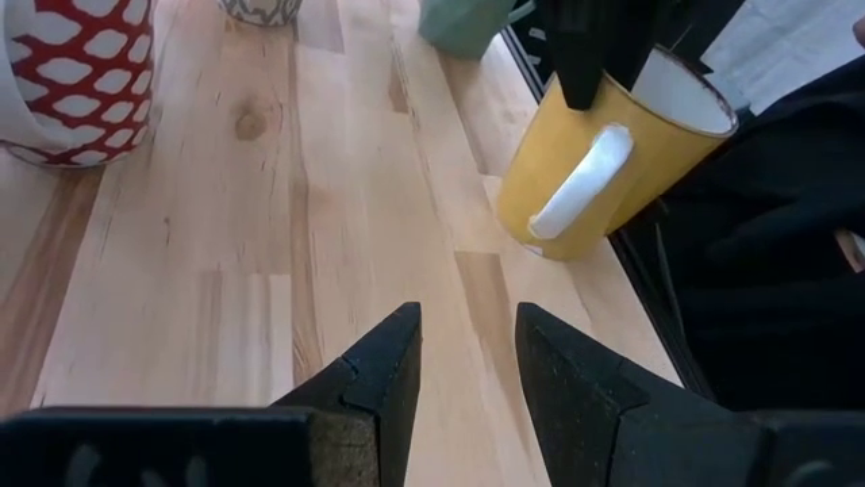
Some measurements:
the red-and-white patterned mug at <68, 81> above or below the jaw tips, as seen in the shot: above
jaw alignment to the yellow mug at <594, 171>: right by 7 cm and up by 2 cm
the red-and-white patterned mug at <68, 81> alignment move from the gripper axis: left by 15 cm and up by 6 cm
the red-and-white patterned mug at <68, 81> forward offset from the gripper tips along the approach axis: 8 cm
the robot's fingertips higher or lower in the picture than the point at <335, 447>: higher
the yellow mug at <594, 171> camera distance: 21 cm
